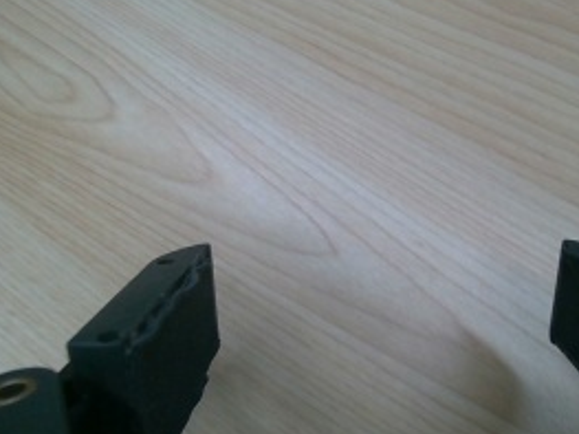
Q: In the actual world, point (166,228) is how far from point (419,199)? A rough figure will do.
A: I'd say 0.07 m.
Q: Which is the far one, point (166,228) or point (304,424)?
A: Point (166,228) is further away.
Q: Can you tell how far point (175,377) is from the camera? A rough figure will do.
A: I'd estimate 0.07 m.
